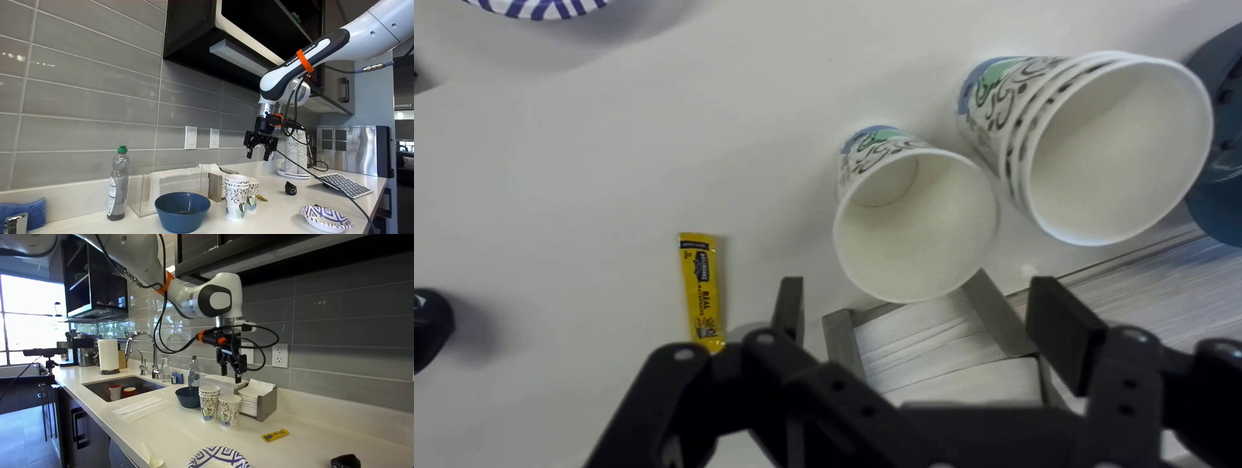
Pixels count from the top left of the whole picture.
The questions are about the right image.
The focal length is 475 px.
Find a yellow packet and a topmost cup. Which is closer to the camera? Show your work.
Yellow packet: pixel (700, 287), depth ≈ 36.2 cm
Topmost cup: pixel (1122, 153), depth ≈ 24.7 cm
Comparison: 24.7 < 36.2
Closer: topmost cup
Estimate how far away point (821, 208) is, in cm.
35.2
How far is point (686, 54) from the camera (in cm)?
29.4
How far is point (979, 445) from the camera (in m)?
0.086
